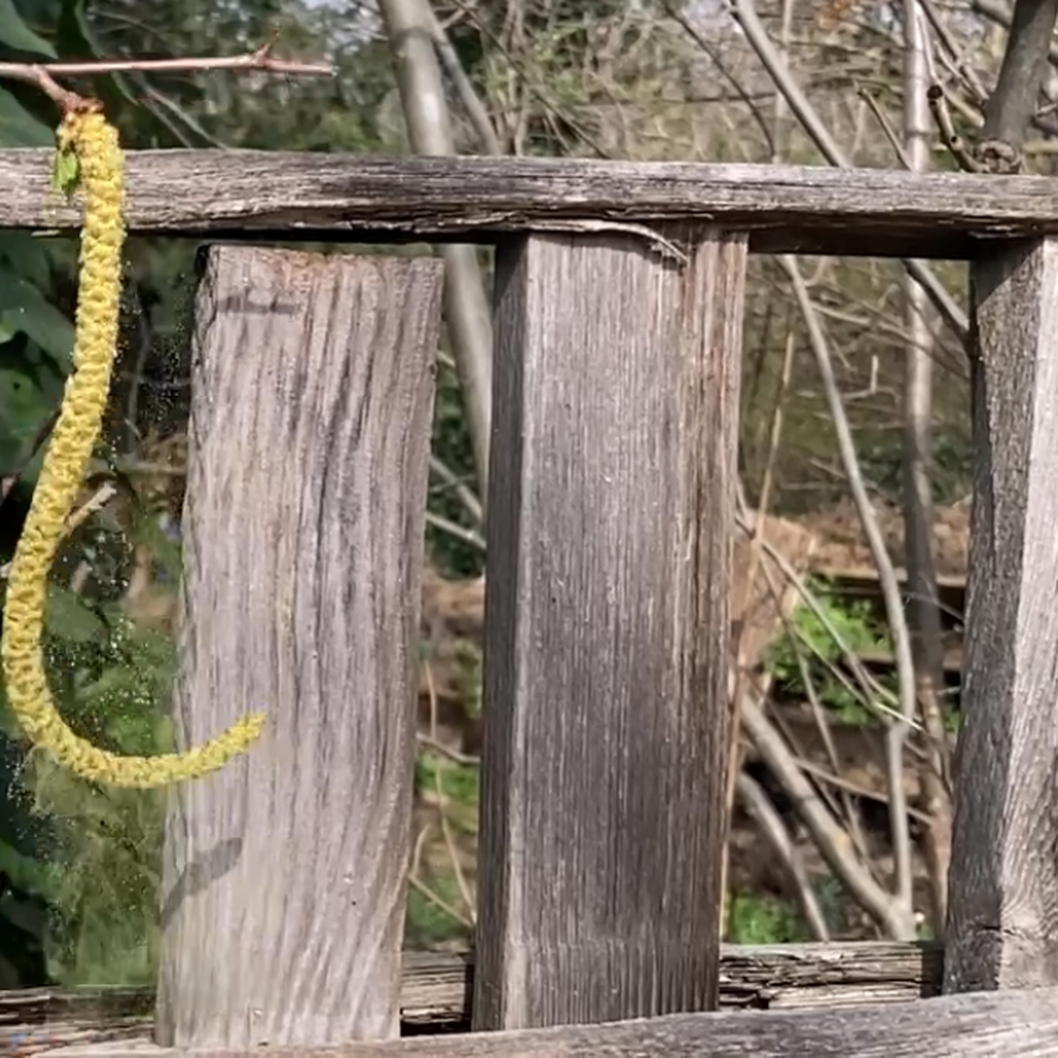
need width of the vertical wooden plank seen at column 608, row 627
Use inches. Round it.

approximately 2 inches

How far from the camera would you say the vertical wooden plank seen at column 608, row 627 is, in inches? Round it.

approximately 21 inches

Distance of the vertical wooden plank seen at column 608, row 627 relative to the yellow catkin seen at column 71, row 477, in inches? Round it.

approximately 5 inches

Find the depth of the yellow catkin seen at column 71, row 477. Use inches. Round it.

approximately 20 inches

